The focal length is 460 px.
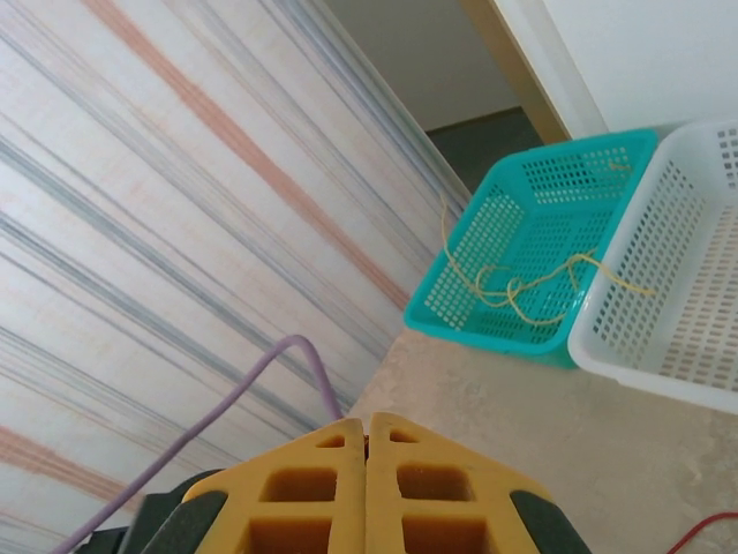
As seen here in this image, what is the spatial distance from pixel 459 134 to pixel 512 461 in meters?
2.882

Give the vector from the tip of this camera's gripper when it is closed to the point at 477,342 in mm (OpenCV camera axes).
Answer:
(134, 48, 455)

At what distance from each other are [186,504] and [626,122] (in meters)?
0.803

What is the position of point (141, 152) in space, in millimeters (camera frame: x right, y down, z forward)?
(-322, -173, 646)

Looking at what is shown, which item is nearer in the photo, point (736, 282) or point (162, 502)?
point (162, 502)

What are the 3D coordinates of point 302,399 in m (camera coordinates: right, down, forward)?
(-0.114, 0.225, 0.814)

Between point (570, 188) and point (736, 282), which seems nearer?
point (736, 282)

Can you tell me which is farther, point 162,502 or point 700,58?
point 700,58

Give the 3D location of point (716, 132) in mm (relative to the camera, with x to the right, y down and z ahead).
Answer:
(406, -164, 522)

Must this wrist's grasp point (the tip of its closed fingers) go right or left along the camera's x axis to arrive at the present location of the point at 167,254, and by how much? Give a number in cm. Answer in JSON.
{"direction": "left", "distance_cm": 29.7}

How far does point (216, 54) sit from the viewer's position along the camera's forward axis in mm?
691

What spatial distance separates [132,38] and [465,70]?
2.439m

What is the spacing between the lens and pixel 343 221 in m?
0.833

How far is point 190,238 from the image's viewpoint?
0.693 m

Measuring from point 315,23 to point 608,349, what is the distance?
0.661 metres

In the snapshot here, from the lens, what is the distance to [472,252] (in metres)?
0.737

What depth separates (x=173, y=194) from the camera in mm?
675

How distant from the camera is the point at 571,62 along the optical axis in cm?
66.2

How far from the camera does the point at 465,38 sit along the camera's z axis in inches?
98.53

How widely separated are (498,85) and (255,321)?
2.446m

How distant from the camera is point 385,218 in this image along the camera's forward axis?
88.3 cm

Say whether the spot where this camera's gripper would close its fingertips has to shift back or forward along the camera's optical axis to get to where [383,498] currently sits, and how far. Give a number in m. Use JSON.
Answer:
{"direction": "back", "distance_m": 0.031}

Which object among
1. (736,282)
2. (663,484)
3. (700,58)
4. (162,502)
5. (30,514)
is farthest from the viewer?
(30,514)

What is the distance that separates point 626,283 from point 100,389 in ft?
2.259

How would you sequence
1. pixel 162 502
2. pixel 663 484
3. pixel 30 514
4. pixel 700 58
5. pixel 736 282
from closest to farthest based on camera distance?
pixel 162 502 < pixel 663 484 < pixel 736 282 < pixel 700 58 < pixel 30 514

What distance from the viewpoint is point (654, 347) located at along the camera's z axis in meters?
0.495

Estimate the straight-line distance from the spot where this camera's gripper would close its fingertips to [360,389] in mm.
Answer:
807
